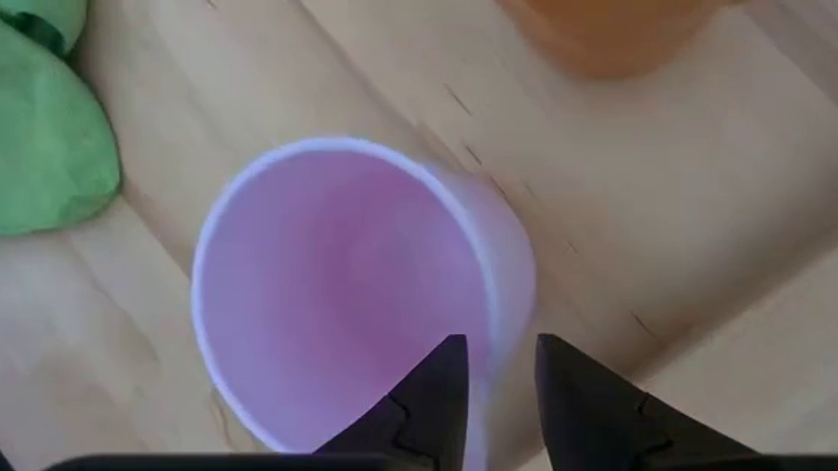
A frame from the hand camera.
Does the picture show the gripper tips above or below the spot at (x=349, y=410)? above
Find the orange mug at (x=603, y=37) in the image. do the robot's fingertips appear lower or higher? lower
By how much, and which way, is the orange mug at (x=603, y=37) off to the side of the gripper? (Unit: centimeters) right 4.0 centimeters
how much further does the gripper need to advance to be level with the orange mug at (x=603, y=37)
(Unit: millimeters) 96 millimeters
